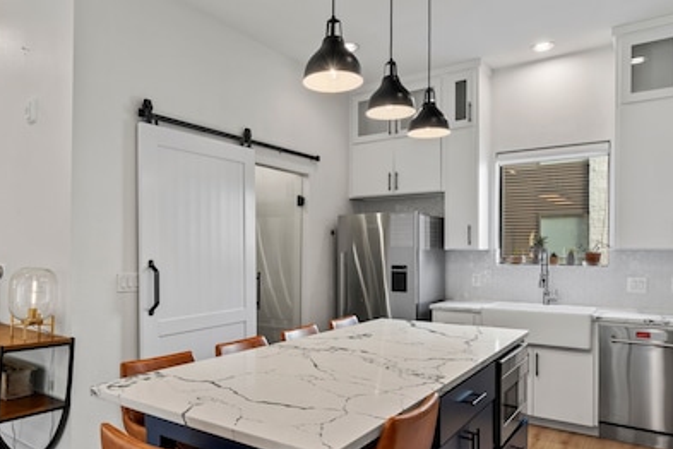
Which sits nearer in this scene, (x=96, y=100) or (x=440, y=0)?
(x=96, y=100)

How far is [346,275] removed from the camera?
4658 millimetres

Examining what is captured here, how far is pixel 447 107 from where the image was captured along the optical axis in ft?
15.4

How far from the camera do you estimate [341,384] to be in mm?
1714

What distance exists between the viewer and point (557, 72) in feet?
15.0

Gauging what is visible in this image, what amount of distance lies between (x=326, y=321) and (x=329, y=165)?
4.86 ft

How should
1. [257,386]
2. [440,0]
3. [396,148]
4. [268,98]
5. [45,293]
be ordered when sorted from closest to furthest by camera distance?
[257,386] < [45,293] < [440,0] < [268,98] < [396,148]

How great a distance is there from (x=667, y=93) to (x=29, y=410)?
4529mm

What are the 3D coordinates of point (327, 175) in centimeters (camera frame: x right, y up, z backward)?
(-10, 45, -484)

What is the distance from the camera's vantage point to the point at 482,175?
460 cm

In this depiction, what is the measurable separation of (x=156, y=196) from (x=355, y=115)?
2.62 meters

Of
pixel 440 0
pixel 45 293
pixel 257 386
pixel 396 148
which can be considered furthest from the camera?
pixel 396 148

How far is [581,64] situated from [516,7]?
1148mm

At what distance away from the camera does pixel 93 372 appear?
2.71m

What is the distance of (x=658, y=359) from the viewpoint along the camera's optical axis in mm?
3608

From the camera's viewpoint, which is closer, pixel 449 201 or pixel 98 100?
pixel 98 100

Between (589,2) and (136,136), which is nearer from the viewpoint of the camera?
(136,136)

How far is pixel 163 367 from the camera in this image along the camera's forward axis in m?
1.99

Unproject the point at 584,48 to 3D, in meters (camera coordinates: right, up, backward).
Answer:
(1.97, 1.40, -4.44)

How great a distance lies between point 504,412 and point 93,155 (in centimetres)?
254

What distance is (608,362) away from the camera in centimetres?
376

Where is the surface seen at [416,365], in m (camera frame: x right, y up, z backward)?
(0.31, -0.56, -2.01)

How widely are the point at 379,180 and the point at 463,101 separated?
100 centimetres
